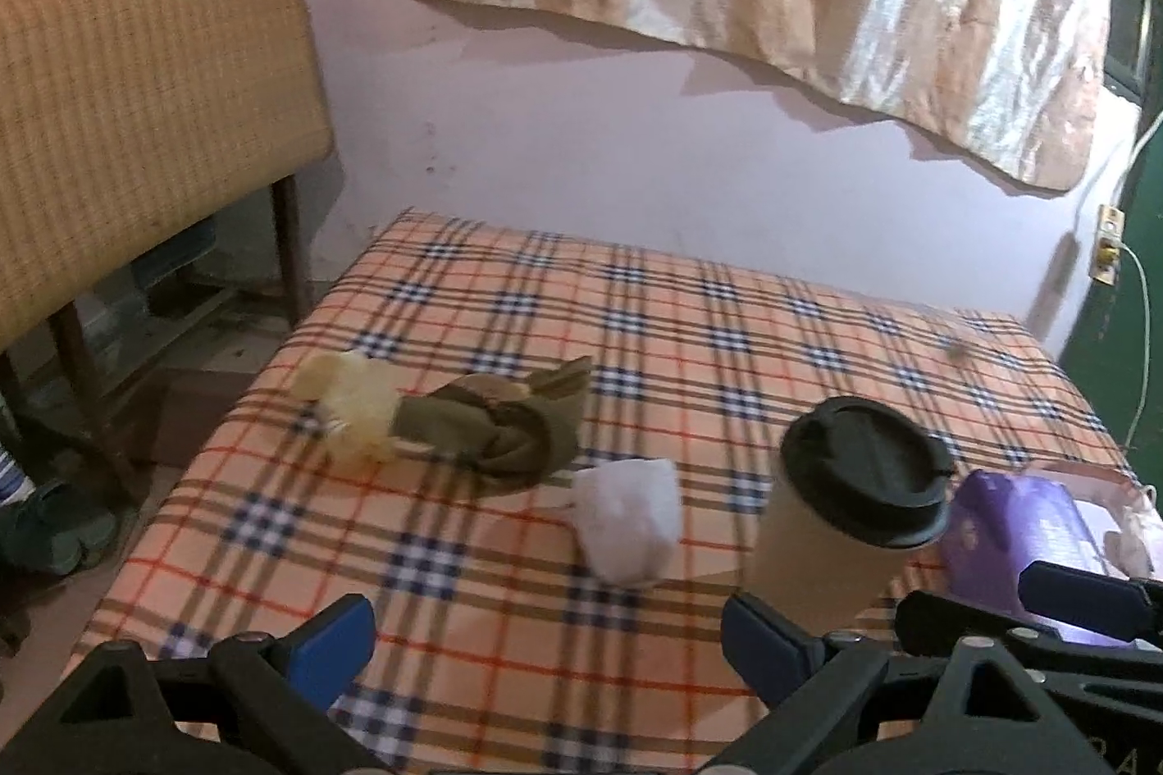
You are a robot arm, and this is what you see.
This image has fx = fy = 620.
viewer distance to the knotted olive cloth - 0.363 m
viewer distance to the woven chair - 0.460 m
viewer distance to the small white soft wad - 0.307 m
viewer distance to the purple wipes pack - 0.273 m
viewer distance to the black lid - 0.226 m
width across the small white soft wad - 0.058 m
